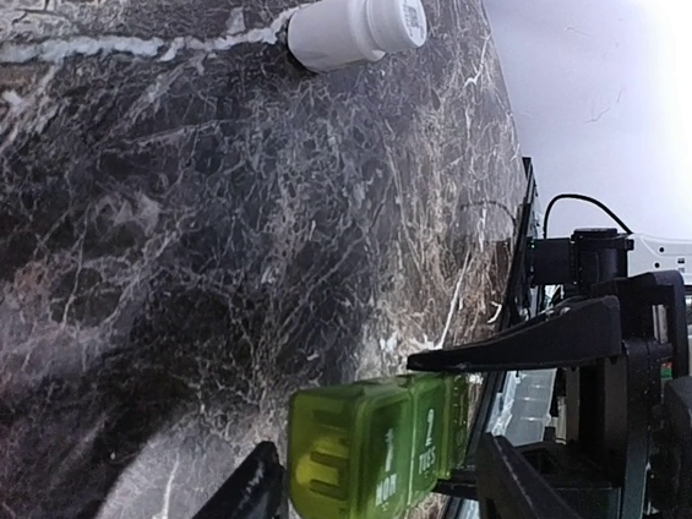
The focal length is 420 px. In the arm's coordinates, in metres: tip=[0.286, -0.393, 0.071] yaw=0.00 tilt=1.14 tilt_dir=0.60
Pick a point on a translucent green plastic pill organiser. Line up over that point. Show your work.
Translucent green plastic pill organiser: at (372, 442)
Going straight down, the gripper lands at: (379, 458)
Gap right in the image ~ -0.003 m
Gap up in the image ~ 0.006 m
Image right, in the arm's axes = (cos(yaw), sin(yaw)) = (cos(0.00), sin(0.00)) = (1.000, 0.000)
Image up, in the arm's axes = (-sin(yaw), cos(yaw)) = (0.000, 1.000)
Move = gap right * image right + gap up * image up = -0.003 * (1.000, 0.000) + 0.006 * (0.000, 1.000) = (-0.003, 0.006) m
Goal = tip + move = (0.286, -0.393) + (-0.003, 0.006) = (0.283, -0.387) m
Length of the move = sqrt((-0.003)**2 + 0.006**2) = 0.007 m
Lined up already (within 0.02 m)? 0.007 < 0.02, so yes
